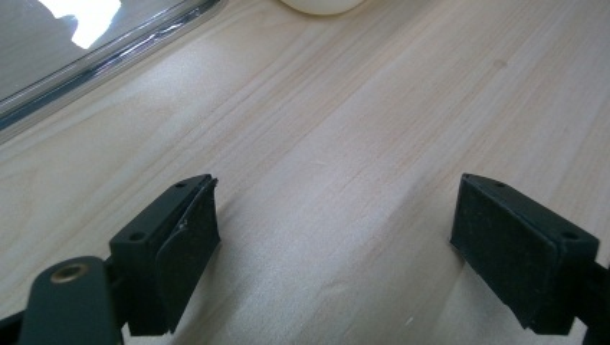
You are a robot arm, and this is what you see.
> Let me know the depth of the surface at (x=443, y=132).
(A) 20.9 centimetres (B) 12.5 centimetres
B
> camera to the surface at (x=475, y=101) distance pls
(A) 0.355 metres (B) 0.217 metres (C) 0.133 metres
C
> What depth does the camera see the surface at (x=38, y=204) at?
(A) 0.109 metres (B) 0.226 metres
A
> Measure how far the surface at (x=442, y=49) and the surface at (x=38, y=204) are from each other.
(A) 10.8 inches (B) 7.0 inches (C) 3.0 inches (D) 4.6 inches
B
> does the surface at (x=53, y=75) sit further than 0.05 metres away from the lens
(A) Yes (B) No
A
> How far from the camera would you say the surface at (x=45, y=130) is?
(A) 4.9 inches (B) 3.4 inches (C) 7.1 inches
A
